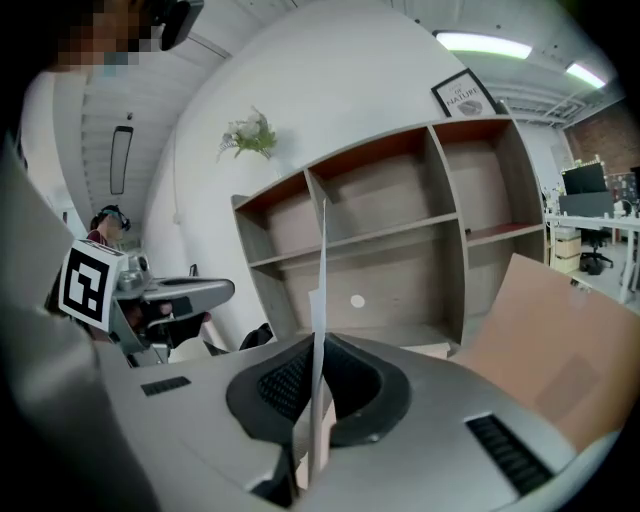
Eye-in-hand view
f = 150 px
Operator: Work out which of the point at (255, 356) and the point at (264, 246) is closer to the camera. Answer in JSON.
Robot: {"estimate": "point at (255, 356)"}
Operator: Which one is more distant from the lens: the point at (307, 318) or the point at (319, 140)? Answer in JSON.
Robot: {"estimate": "point at (307, 318)"}
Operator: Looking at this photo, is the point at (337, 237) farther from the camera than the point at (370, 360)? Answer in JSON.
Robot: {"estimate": true}
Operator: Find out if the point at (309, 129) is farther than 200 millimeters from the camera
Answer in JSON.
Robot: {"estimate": true}
